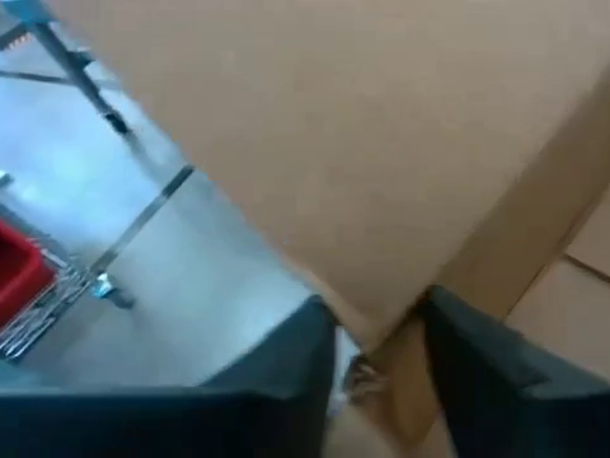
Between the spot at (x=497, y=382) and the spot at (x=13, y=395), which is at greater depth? the spot at (x=497, y=382)
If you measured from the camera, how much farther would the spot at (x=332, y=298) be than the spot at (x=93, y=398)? 6 centimetres
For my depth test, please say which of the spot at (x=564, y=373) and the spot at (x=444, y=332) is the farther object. the spot at (x=444, y=332)
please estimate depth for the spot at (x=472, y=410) 7 centimetres
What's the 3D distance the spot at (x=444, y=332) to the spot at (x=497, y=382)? 2 centimetres
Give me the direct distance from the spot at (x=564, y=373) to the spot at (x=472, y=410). 2 centimetres
